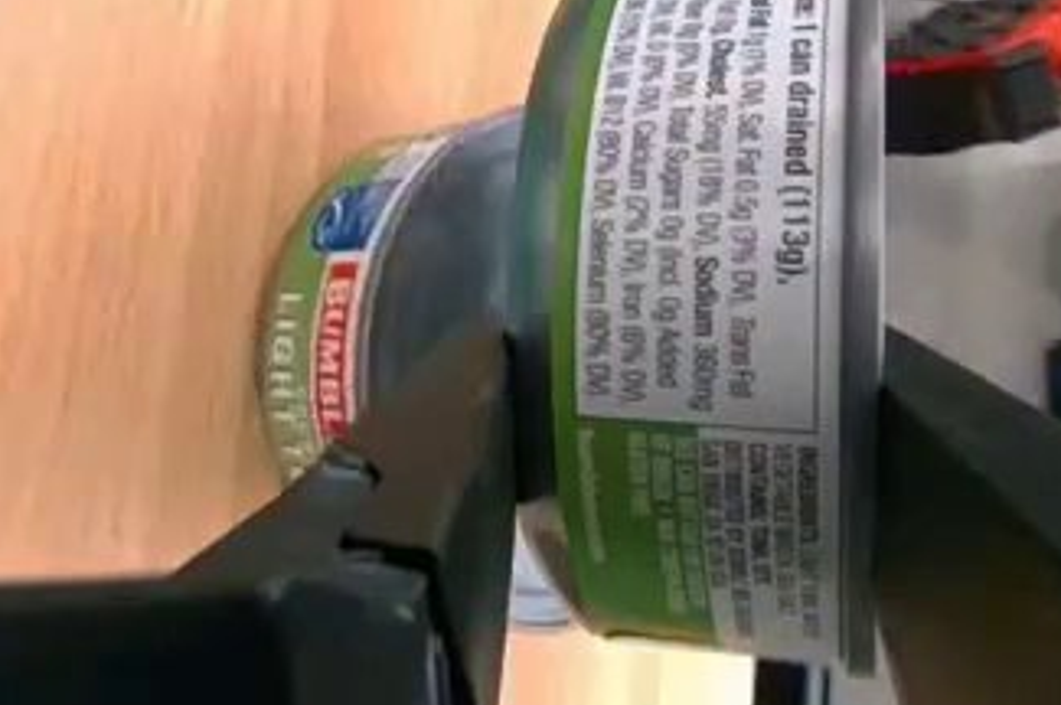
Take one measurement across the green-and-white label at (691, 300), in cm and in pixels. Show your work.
Actual span ≈ 2.5 cm
Opposite edges: (557, 299), (841, 303)
Apparent span = √((841 - 557)² + (303 - 299)²) = 284 px
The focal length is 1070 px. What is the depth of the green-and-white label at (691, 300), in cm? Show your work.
Depth = focal length · actual span / apparent span = 1070 · 2.5 / 284 = 9.4 cm
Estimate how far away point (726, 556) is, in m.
0.095
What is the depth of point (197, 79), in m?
0.171
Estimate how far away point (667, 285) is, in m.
0.095
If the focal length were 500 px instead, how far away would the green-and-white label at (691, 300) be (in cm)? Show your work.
Depth = focal length · actual span / apparent span = 500 · 2.5 / 284 = 4.4 cm
